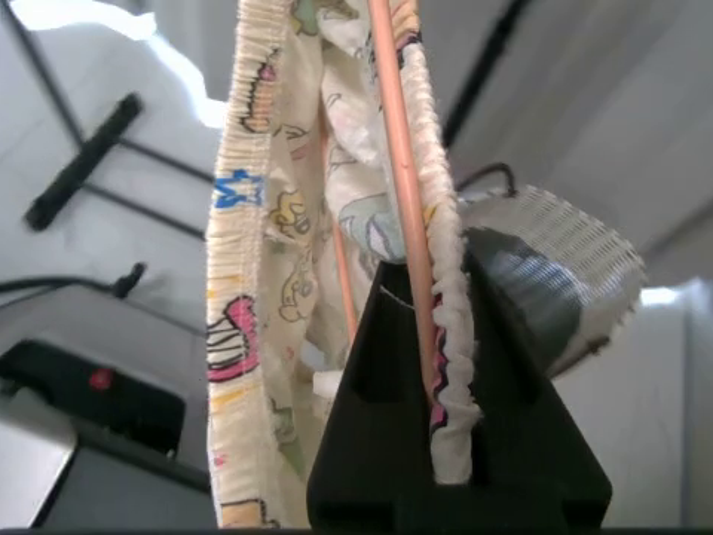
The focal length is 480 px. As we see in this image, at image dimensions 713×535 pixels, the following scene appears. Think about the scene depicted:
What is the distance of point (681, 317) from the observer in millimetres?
1221

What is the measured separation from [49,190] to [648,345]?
147.1cm

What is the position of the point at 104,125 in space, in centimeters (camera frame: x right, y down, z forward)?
(-59.4, -33.6, 116.8)

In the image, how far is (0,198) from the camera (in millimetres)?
1071

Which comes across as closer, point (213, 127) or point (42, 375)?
point (42, 375)

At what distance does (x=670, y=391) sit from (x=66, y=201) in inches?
59.33

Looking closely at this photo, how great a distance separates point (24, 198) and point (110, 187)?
6.69 inches

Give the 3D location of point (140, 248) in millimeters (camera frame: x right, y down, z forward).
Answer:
(-476, -41, 1093)

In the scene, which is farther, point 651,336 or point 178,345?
point 651,336

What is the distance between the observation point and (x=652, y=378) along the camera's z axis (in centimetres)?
115.6

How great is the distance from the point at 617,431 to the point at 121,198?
1.28m

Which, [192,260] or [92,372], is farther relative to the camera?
[192,260]

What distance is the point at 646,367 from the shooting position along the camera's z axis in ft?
3.82

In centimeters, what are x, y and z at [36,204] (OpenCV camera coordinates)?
(-68.3, -13.5, 106.3)

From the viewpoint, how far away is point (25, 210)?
42.34 inches

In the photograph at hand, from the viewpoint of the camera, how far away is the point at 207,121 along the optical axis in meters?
1.22

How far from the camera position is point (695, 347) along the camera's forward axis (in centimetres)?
117.2

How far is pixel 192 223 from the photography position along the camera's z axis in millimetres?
1127

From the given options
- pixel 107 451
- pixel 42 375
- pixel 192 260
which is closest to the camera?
pixel 107 451

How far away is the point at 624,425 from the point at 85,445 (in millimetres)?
1182

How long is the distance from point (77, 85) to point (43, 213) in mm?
340

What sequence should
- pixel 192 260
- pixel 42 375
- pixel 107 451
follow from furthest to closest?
pixel 192 260 > pixel 42 375 > pixel 107 451

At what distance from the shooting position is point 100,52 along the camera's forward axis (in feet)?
4.00
